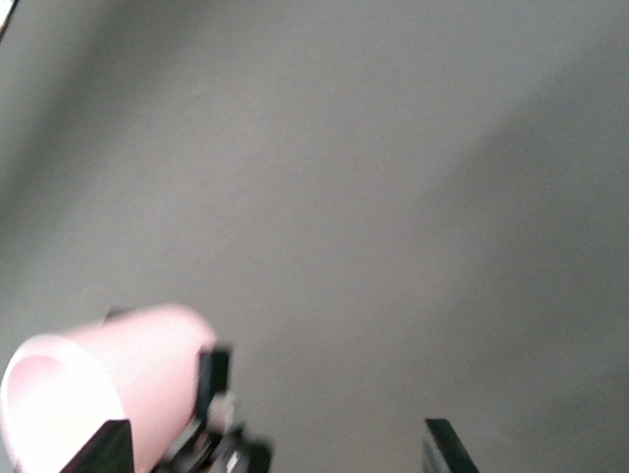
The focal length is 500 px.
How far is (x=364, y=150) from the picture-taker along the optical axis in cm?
57.9

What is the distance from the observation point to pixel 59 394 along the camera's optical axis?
0.233 metres

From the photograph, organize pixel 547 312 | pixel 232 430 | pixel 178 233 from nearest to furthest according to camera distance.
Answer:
pixel 232 430 → pixel 547 312 → pixel 178 233

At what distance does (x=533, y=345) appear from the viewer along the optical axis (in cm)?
60.7

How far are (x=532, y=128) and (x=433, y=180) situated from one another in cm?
11.3

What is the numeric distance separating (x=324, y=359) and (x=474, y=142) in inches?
13.41

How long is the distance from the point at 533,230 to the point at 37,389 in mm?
513

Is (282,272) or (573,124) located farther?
(282,272)

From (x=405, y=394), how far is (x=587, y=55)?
17.68 inches

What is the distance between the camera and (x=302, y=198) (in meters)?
0.613

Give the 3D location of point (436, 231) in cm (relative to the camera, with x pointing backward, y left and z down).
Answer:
(-58.9, -14.3, -0.5)

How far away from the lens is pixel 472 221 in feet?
1.892

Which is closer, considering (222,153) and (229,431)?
(229,431)

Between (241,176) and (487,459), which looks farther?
(487,459)

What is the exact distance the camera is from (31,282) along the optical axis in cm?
75.6

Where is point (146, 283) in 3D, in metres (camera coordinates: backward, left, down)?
(-0.706, 0.243, 0.069)

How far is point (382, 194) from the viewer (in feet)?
1.936

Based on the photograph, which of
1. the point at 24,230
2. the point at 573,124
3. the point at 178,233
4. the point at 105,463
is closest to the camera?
the point at 105,463

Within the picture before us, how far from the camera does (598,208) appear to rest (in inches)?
21.35

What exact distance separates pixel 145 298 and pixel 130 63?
0.321 m

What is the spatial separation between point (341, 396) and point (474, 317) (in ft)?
0.718

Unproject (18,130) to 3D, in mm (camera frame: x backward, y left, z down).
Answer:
(-672, 407, -146)

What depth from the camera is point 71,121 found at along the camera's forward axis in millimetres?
650
